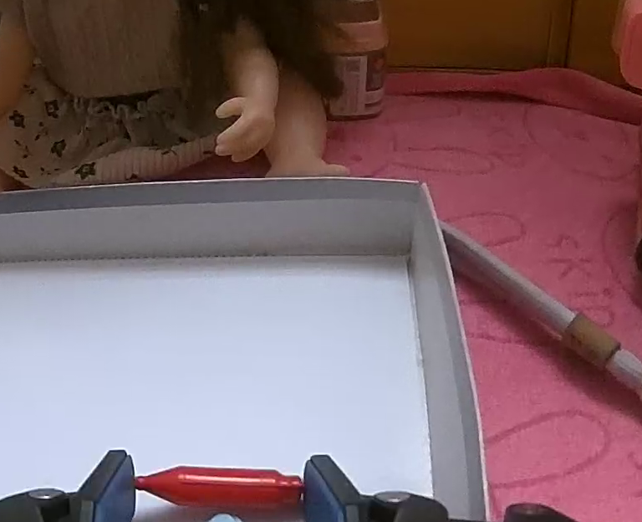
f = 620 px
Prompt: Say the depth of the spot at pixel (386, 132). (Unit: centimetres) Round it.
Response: 32 centimetres

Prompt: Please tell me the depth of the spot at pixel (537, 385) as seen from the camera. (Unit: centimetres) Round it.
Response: 20 centimetres

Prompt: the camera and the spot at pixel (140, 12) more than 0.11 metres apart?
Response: yes

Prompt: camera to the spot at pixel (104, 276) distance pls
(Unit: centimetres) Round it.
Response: 24 centimetres

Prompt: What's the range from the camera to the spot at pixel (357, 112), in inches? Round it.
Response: 13 inches

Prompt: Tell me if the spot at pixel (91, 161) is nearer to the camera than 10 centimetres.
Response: no

